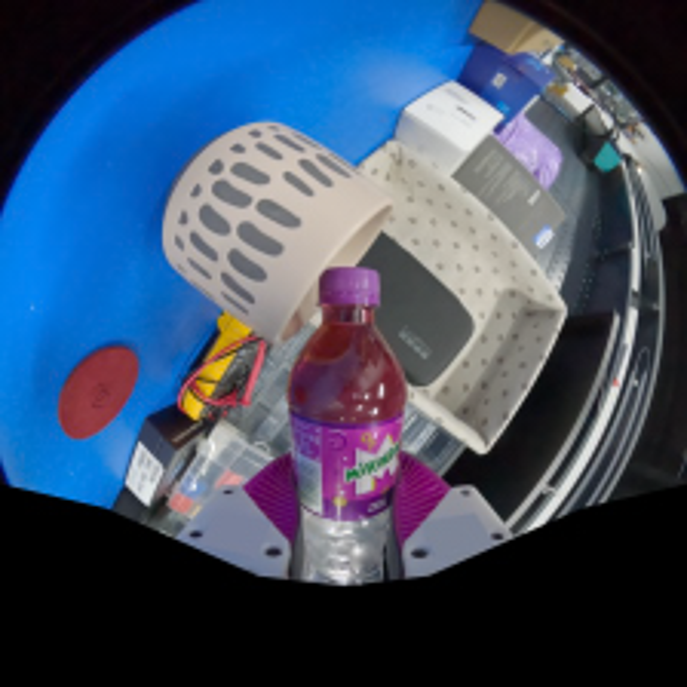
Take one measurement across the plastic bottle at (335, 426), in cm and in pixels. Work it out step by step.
True size ≈ 4.4 cm
Edges: (292, 426), (400, 426)
Apparent size = 400 - 292 = 108 px
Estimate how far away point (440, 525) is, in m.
0.07
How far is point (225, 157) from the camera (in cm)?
7.9
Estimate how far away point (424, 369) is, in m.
0.27
